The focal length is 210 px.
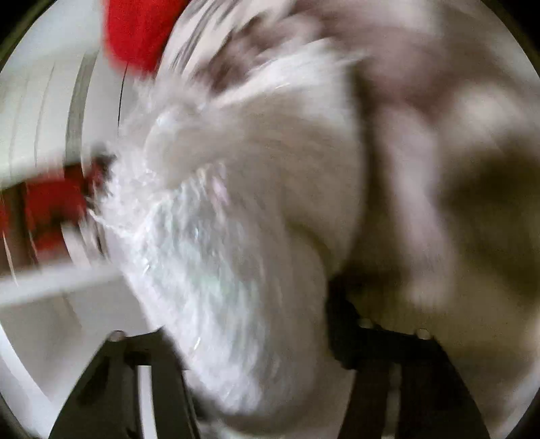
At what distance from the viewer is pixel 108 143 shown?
990 millimetres

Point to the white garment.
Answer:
(236, 220)
